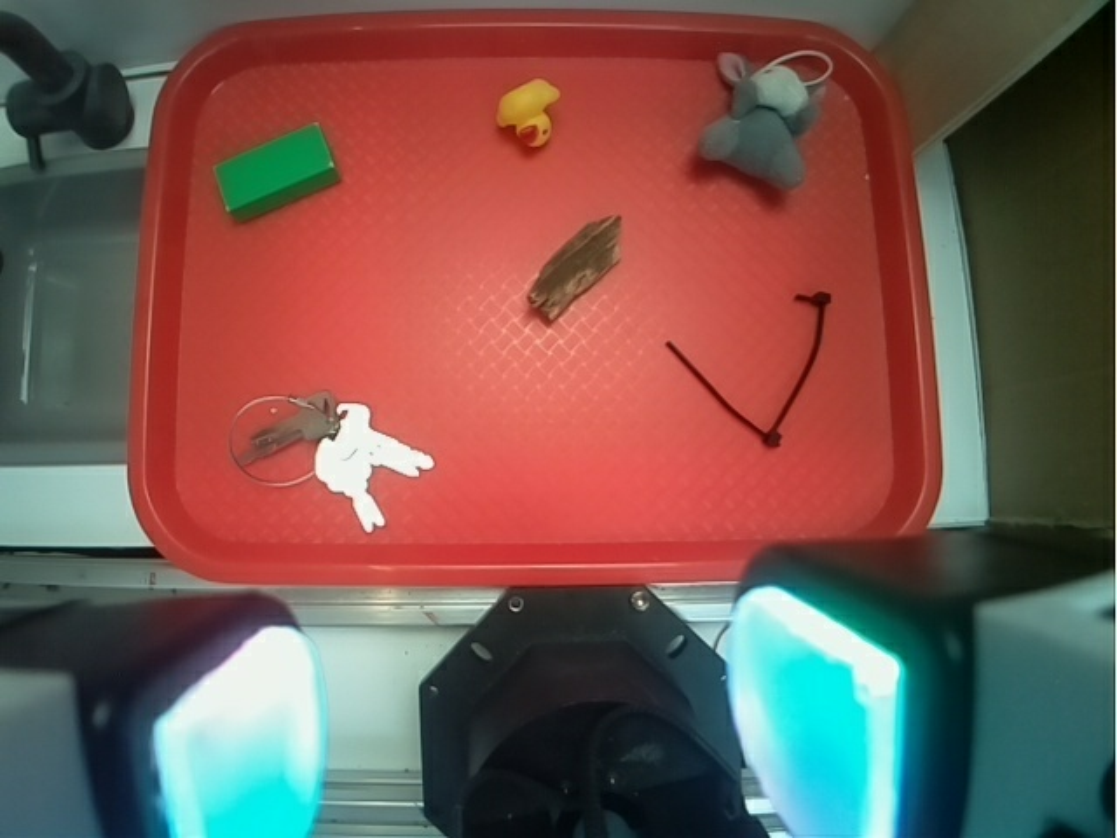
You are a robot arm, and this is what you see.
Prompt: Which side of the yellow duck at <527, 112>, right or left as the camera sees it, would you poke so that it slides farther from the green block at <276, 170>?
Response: left

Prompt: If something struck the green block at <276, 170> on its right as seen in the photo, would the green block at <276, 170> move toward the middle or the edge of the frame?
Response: the edge

